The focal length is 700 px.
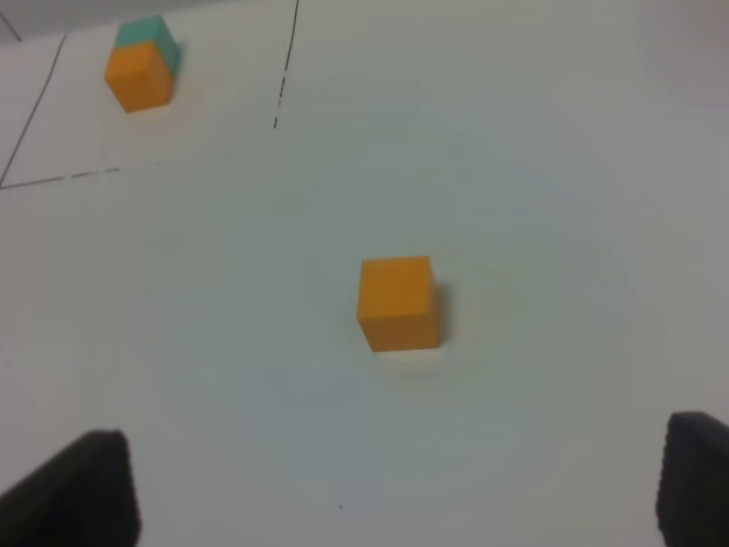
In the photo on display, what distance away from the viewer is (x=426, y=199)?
18.95 inches

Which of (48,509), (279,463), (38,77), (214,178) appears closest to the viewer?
(48,509)

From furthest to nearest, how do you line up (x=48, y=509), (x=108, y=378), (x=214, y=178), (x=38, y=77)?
1. (x=38, y=77)
2. (x=214, y=178)
3. (x=108, y=378)
4. (x=48, y=509)

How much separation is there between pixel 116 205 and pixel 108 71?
0.135 metres

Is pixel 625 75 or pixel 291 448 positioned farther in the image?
pixel 625 75

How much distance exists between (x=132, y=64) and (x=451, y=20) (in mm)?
274

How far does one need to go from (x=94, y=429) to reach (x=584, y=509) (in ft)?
0.934

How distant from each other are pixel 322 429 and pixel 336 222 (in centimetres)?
15.6

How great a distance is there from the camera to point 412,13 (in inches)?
24.41

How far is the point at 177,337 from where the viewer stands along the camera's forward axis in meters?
0.460

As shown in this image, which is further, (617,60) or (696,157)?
(617,60)

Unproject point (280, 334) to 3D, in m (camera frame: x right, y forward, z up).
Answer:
(-0.053, 0.441, -0.039)

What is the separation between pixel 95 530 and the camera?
104 millimetres

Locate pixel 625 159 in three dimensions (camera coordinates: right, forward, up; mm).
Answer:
(168, 459, 74)

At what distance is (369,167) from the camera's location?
0.515m

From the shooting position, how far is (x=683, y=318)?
381 mm

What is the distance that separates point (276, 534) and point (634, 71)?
0.392 meters

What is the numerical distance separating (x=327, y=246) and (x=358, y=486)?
0.172 meters

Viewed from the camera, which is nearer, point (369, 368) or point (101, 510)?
point (101, 510)

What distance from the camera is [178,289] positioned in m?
0.487

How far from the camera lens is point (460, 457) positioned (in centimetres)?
36.4

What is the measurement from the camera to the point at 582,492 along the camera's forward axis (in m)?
0.339

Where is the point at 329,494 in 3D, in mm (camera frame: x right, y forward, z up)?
(-18, 369, -116)
